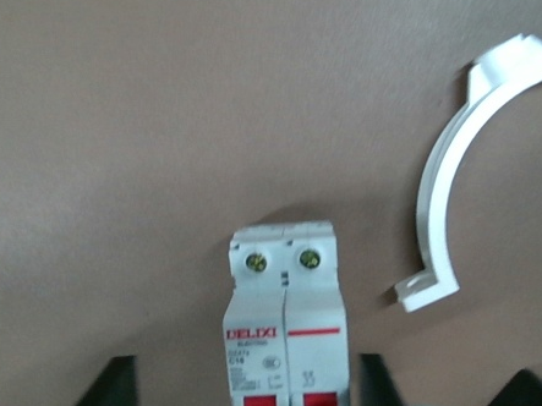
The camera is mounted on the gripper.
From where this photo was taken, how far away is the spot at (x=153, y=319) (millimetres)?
202 mm.
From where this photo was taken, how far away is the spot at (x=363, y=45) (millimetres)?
179 mm.
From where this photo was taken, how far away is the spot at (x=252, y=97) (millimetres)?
185 mm.
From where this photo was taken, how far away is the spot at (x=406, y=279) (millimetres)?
191 mm.
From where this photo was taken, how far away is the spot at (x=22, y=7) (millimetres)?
185 mm.
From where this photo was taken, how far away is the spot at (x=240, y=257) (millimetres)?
153 mm.
